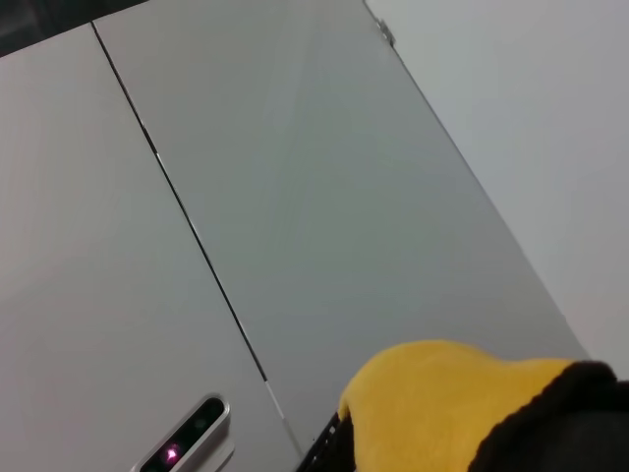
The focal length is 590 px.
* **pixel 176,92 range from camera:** 88.0 cm
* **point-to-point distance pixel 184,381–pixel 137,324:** 9.4 cm
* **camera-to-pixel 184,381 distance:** 72.5 cm
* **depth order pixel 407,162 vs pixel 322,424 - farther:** pixel 407,162
